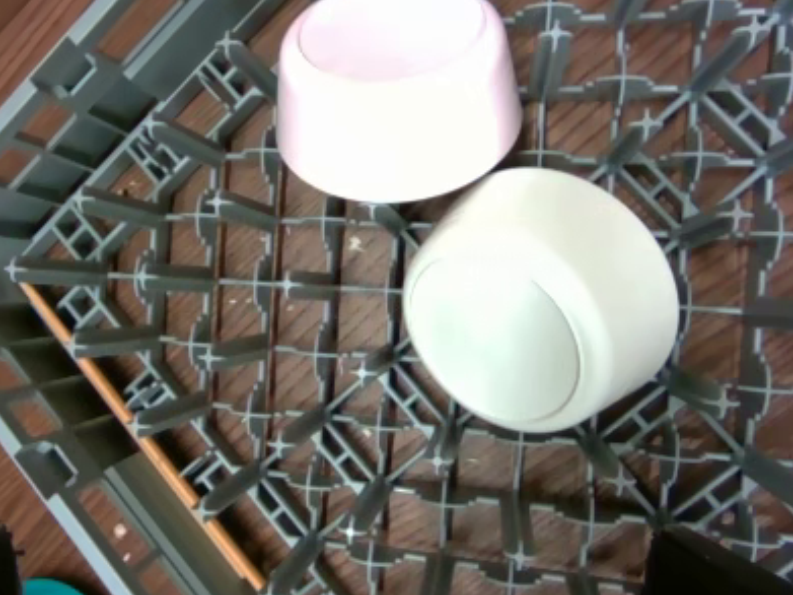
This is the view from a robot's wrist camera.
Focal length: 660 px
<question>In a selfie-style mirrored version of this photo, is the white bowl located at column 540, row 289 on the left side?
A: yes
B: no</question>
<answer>A</answer>
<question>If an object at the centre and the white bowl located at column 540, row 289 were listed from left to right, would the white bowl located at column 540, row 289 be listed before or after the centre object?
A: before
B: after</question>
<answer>B</answer>
